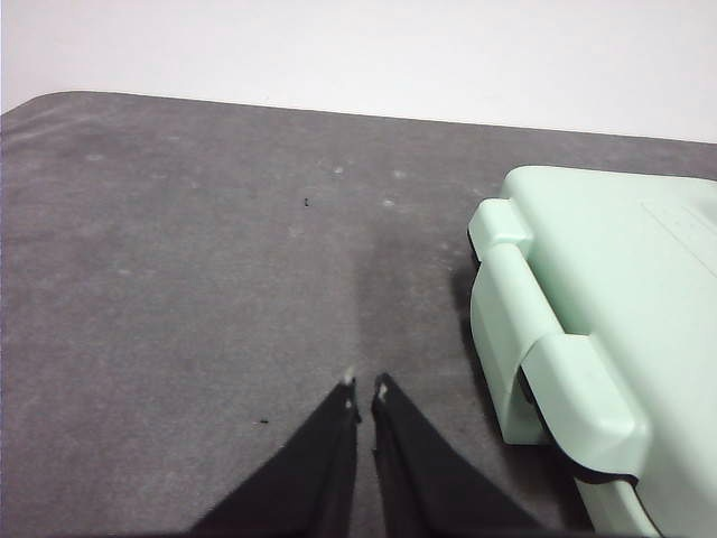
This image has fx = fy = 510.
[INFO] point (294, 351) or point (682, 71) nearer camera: Point (294, 351)
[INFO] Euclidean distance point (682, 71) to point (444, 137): 0.338 m
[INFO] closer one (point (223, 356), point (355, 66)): Point (223, 356)
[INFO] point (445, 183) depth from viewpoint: 0.521 m
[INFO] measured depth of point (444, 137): 0.643 m
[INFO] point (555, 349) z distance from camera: 0.202 m
